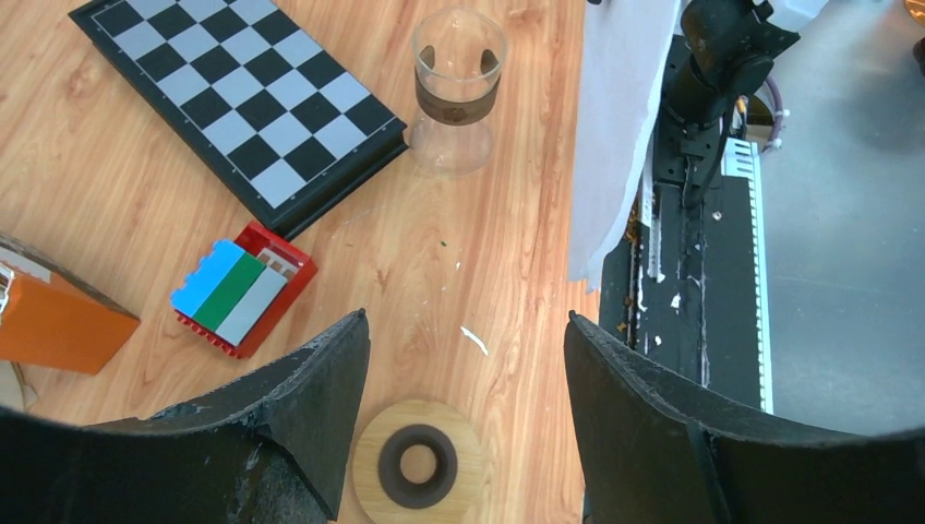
1. Is the checkerboard near column 233, row 98 right of the gripper or left of it?
left
2. How far forward along the gripper's axis does the checkerboard near column 233, row 98 sit relative to the gripper's fingertips (centimeters)? Digits only.
32
